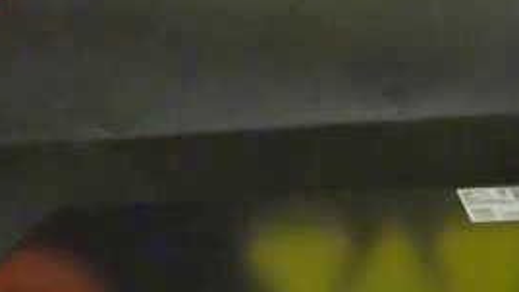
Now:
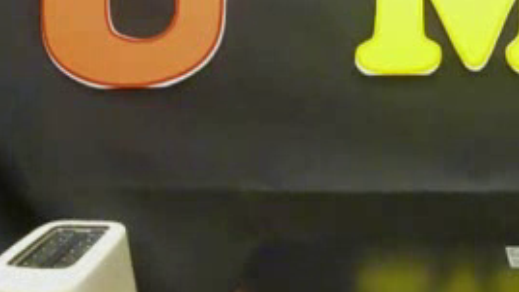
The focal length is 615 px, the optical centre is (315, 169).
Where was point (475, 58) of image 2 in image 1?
out of view
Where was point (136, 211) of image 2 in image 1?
out of view
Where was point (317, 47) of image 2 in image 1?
out of view
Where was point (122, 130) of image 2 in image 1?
out of view
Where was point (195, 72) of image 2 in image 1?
out of view
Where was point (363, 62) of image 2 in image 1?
out of view
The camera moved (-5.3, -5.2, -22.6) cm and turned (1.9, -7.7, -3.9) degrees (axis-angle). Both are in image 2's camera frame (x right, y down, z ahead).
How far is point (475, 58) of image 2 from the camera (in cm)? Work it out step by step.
In image 1: out of view, so can't triangulate
Depth ≈ 74.3 cm
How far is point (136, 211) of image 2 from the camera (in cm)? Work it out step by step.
In image 1: out of view, so can't triangulate
Depth ≈ 80.2 cm
